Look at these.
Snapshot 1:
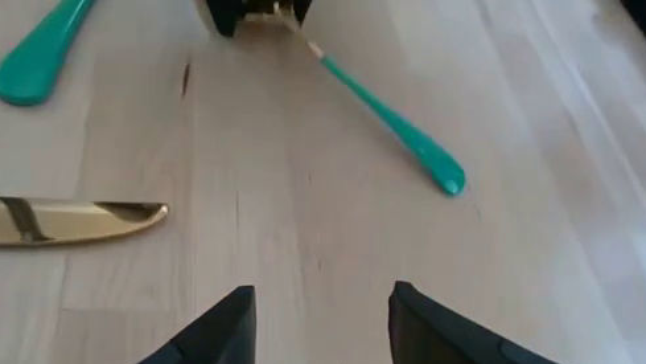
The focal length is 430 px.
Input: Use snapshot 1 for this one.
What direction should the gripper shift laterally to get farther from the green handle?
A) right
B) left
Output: A) right
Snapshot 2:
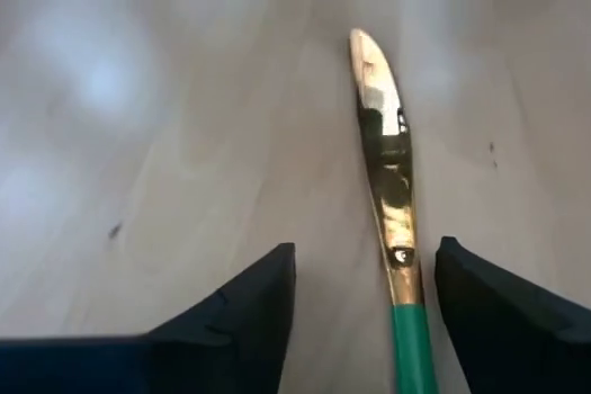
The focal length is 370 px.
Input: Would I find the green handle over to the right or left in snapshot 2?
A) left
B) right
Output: B) right
